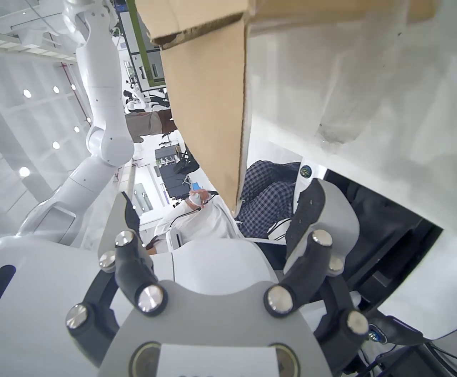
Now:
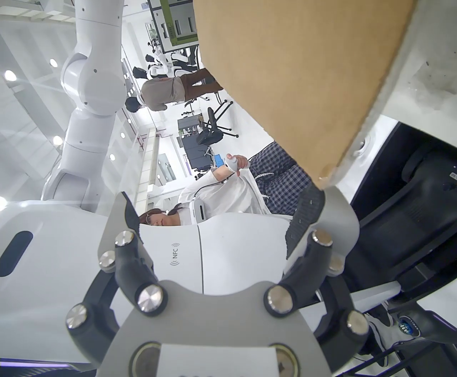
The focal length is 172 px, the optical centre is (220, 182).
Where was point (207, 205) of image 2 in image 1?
[183, 233]
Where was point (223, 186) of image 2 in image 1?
[197, 215]
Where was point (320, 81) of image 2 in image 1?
[225, 163]
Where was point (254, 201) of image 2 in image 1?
[229, 227]
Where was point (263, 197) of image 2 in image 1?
[236, 223]
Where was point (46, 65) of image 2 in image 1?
[19, 95]
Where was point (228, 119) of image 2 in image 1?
hidden
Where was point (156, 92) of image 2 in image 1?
[134, 125]
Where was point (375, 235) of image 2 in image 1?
hidden
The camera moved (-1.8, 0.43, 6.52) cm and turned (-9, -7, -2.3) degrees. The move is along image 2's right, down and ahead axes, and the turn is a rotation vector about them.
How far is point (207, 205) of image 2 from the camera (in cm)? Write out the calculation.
In image 1: (183, 233)
Lens distortion: small
Corrected for the turn = (183, 233) rotated by (9, 7, 2.3) degrees = (204, 203)
Shift in x = 204 - 207 = -3 px, too small to triangulate
Depth ≈ 92.7 cm
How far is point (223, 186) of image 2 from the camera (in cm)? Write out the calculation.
In image 1: (197, 215)
Lens distortion: small
Corrected for the turn = (197, 215) rotated by (9, 7, 2.3) degrees = (218, 187)
Shift in x = 218 - 223 = -5 px, too small to triangulate
Depth ≈ 97.9 cm
